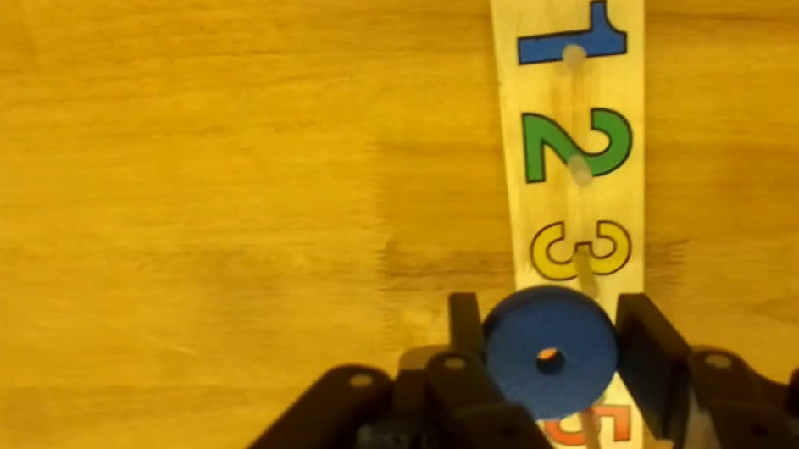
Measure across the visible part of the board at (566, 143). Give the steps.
True size ~ 5.5 cm
Edge pixels: (503, 145), (643, 142)
Apparent size = sqrt((643 - 503)**2 + (145 - 142)**2) = 140 px
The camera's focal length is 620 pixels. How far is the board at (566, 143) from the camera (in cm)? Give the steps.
Distance from the camera = focal length * true size / apparent size = 620 * 5.5 / 140 = 24.4 cm
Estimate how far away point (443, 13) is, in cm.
23.3
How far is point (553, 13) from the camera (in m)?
0.226
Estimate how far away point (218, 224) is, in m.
0.274
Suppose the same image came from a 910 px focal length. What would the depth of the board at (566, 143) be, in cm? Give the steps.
Distance from the camera = focal length * true size / apparent size = 910 * 5.5 / 140 = 35.8 cm
